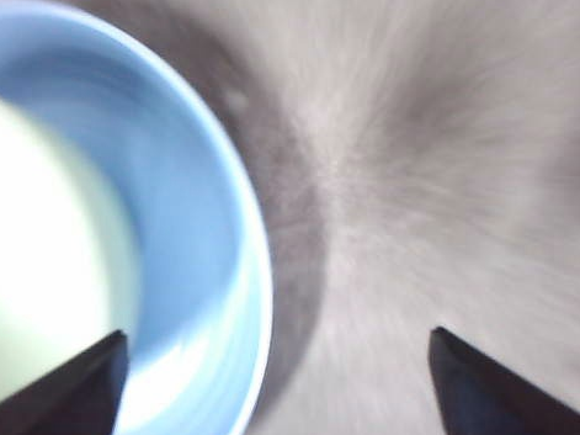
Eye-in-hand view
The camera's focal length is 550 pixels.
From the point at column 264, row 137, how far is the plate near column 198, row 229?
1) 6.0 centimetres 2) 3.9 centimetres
2
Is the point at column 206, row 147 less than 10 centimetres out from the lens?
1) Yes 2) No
2
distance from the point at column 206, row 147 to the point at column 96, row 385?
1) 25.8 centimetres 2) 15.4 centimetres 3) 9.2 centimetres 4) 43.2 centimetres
3
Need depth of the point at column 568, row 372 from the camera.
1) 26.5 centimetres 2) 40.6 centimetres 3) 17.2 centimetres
3
